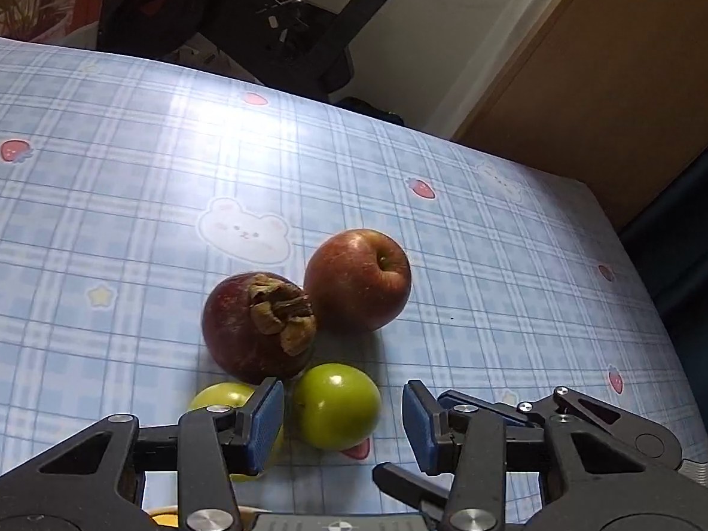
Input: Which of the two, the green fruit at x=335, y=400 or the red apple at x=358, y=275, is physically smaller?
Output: The green fruit
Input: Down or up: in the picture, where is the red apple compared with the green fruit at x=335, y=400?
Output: Up
